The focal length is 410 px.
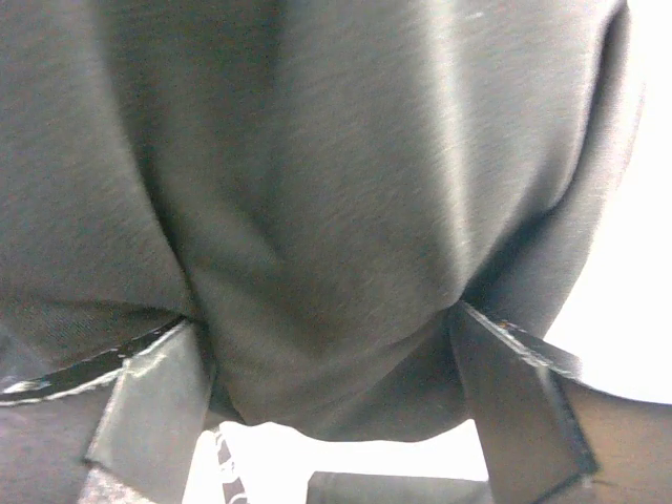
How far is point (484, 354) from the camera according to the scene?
0.113 meters

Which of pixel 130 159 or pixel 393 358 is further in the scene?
pixel 393 358

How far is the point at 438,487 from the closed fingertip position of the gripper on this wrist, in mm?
234

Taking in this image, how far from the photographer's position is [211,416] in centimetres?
13.9

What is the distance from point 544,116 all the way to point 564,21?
0.062 feet

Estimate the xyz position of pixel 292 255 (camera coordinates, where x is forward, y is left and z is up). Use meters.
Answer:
(0.096, 0.011, 0.000)

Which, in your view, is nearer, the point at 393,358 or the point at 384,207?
the point at 384,207

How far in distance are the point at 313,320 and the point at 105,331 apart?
0.052 m

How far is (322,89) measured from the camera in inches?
3.03

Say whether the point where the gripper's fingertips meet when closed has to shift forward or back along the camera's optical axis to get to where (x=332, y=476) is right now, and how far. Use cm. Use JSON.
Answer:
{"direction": "forward", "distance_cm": 18.8}

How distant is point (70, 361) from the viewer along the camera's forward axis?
10.5 cm

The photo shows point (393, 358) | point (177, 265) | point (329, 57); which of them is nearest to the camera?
point (329, 57)

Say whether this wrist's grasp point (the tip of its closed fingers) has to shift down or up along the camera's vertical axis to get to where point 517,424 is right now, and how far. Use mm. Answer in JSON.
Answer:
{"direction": "down", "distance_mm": 19}

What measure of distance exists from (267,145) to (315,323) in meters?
0.048

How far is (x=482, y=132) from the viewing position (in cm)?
9.1

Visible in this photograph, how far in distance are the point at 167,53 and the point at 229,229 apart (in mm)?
37

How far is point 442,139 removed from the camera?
0.281 ft

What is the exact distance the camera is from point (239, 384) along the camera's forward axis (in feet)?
0.393

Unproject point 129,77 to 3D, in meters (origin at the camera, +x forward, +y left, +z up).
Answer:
(0.075, 0.039, 0.033)

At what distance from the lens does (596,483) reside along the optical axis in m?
0.067

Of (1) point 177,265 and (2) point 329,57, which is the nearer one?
(2) point 329,57

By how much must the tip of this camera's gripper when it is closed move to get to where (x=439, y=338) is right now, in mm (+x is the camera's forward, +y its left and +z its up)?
(-15, -34, -7)

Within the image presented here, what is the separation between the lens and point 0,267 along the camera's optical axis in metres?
0.084

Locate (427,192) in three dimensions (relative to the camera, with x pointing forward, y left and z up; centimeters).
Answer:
(9.0, -1.9, 1.4)

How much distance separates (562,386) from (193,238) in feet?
0.269

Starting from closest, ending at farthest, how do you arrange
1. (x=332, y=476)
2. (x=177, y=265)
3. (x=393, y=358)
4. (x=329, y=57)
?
(x=329, y=57) → (x=177, y=265) → (x=393, y=358) → (x=332, y=476)
